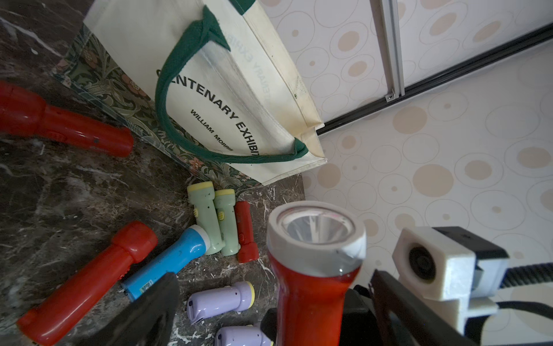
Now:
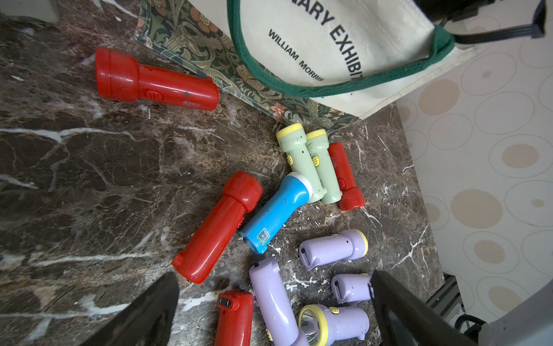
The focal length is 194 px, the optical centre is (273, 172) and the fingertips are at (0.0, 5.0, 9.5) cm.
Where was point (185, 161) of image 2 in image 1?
[74, 203]
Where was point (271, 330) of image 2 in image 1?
out of view
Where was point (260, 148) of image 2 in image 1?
[168, 197]
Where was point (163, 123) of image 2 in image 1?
[58, 161]
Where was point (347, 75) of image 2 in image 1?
[249, 151]
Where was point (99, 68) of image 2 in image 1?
out of view
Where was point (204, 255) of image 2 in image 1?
[66, 311]
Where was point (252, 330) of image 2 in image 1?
out of view
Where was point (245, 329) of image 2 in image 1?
out of view
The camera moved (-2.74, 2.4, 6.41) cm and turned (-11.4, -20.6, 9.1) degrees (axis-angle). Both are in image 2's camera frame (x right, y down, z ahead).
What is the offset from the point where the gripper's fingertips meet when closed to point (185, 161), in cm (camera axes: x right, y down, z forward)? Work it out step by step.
Match in image 1: (74, 203)
Lens distortion: small, but non-square pixels can throw off triangulation
Depth ≈ 24.2 cm
Right of the camera = (x − centre x) × depth ÷ focal length = (185 − 273) × 24.2 ÷ 194 = -11.0 cm
Down from the camera = (y − centre y) × depth ÷ focal length = (161 − 172) × 24.2 ÷ 194 = -1.4 cm
Offset = (right, down, depth) − fingertips = (-11.0, -1.4, 24.2) − (0.0, 5.0, 9.5) = (-11.0, -6.4, 14.7) cm
Between the fingers? no
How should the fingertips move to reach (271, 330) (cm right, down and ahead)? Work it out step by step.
Match in image 1: out of view, so can't triangulate
Depth ≈ 22.6 cm
Right of the camera ≈ -0.3 cm
Down from the camera ≈ 17.2 cm
Offset = (right, down, depth) − fingertips = (-0.3, 17.2, 22.6) − (0.0, 5.0, 9.5) = (-0.3, 12.2, 13.1) cm
Between the fingers? no
